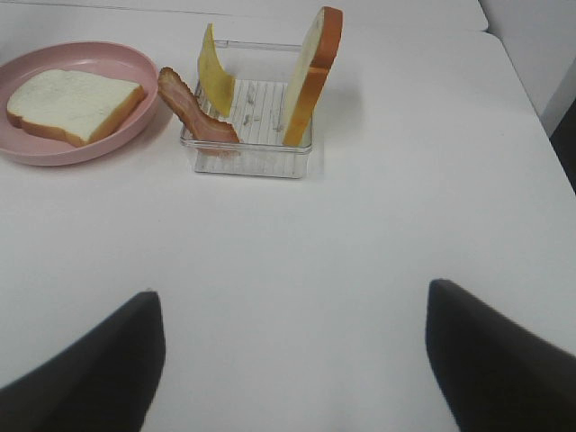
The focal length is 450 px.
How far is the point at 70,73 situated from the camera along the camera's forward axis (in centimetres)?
54.0

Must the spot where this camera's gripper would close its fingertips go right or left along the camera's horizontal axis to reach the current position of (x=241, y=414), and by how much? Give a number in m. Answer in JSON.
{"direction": "left", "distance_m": 0.034}

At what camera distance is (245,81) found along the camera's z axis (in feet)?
1.913

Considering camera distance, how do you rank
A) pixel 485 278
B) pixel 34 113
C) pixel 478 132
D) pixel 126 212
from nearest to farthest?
pixel 485 278 → pixel 126 212 → pixel 34 113 → pixel 478 132

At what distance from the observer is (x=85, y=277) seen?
39.4 cm

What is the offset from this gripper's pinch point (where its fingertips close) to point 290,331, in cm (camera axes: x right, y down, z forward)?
(0.1, 7.6, 24.4)

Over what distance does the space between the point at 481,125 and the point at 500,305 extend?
0.238m

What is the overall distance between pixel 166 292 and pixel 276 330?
10.1cm

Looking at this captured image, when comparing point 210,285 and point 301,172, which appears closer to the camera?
point 210,285

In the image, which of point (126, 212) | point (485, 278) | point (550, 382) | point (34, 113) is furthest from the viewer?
point (34, 113)

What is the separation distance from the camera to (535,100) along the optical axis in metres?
0.557

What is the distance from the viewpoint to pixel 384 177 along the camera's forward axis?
479 millimetres

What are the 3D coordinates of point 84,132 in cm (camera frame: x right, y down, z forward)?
(-21.4, -7.0, 47.6)

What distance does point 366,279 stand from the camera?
1.306 ft

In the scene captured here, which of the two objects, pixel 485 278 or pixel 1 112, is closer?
pixel 485 278

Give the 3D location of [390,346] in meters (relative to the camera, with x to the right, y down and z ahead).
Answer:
(0.081, 0.117, 0.359)

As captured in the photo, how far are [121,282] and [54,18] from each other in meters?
0.477

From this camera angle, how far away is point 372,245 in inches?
16.60

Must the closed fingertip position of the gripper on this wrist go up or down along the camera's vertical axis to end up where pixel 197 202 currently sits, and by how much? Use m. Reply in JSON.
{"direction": "up", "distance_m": 0.028}

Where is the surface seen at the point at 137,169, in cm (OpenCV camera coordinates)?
(-16.1, -3.1, 47.9)

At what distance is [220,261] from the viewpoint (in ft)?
1.334

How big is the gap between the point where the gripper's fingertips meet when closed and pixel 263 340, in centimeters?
25.4

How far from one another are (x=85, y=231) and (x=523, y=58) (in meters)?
0.563

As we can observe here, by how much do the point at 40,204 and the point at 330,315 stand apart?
0.985 ft

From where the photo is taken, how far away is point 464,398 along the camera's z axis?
0.329 feet

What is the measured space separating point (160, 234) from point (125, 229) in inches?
1.35

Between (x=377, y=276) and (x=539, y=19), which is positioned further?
(x=539, y=19)
